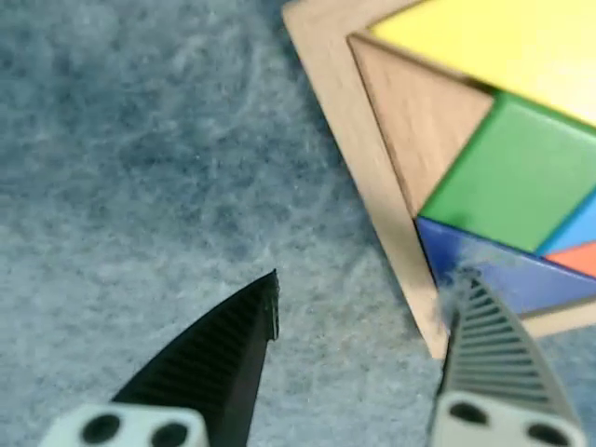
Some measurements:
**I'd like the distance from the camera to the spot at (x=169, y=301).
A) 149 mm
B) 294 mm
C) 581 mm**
A

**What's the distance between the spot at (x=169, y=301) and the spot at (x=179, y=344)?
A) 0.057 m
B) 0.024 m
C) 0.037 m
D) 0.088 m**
A

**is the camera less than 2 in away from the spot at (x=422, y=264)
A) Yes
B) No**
B

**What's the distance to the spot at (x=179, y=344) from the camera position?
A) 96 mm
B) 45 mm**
A

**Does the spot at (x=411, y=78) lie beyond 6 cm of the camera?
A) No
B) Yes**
B

